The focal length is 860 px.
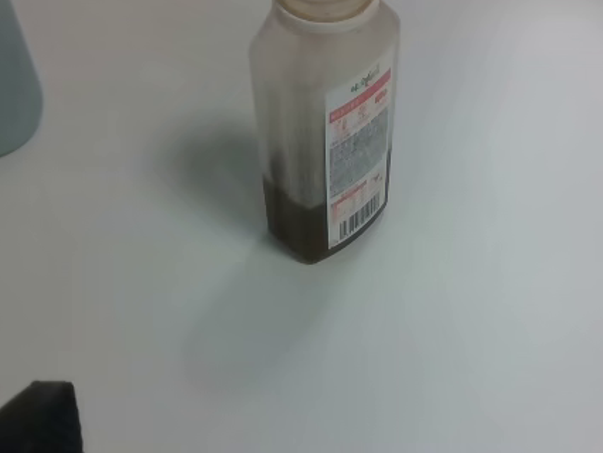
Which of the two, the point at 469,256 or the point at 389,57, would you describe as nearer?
the point at 389,57

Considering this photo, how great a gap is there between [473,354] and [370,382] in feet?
0.165

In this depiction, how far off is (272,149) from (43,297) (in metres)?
0.133

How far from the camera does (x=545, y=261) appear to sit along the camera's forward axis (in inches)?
16.73

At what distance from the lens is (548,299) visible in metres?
0.411

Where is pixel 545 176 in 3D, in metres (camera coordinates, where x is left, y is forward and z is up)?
(-0.131, 0.459, 0.027)

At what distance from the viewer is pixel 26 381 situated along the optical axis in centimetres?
38.5

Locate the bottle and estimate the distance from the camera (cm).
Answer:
[322, 111], 34.0 cm

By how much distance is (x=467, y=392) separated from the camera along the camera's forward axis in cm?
38.0

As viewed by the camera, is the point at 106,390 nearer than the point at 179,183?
Yes

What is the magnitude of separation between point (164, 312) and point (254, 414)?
0.224 feet

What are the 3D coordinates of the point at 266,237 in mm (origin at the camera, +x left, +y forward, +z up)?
(17, 435, -5)

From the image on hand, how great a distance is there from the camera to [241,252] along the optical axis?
429 mm

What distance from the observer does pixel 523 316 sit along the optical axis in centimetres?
40.5

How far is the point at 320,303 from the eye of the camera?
1.344 feet

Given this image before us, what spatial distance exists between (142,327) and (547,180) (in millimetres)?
224

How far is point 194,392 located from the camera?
38.1 cm

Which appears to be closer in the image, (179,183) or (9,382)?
(9,382)
